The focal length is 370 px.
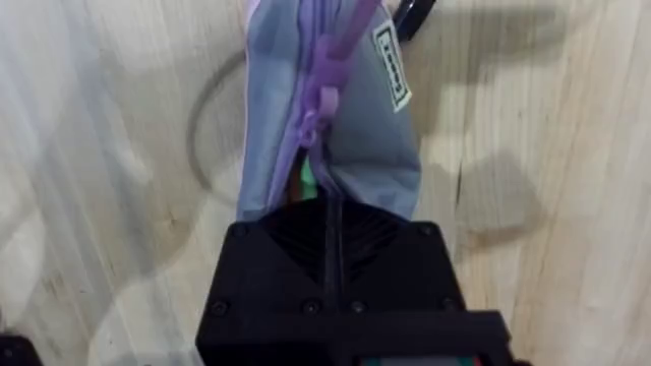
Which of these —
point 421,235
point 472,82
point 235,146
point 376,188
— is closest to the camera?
point 421,235

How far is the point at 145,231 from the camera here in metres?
0.290

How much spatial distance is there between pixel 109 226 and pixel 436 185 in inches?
9.87

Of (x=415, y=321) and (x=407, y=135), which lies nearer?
(x=415, y=321)

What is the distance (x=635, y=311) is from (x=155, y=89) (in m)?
0.379

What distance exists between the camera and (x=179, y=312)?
31.9cm

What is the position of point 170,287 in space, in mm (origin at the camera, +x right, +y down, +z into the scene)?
(-133, 91, 309)

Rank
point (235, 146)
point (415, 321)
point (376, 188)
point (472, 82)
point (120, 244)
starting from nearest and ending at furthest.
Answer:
point (415, 321), point (376, 188), point (472, 82), point (235, 146), point (120, 244)

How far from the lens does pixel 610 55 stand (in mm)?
214

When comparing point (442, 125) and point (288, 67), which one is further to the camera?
point (442, 125)

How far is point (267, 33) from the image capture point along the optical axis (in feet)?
0.578

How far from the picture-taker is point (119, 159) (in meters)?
0.268

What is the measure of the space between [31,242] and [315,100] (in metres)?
0.286

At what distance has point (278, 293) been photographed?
0.437 feet

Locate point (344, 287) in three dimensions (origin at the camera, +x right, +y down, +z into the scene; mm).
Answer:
(5, 40, 137)

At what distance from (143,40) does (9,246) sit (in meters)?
0.220

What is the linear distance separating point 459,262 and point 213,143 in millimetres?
197

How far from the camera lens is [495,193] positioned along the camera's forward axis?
0.826ft

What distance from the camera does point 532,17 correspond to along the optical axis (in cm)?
21.0

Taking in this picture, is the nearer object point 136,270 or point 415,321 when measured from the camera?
point 415,321

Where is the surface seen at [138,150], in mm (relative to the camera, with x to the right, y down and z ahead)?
(-136, -19, 264)

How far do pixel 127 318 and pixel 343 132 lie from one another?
0.274 metres

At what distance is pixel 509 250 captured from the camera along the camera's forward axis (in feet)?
0.876
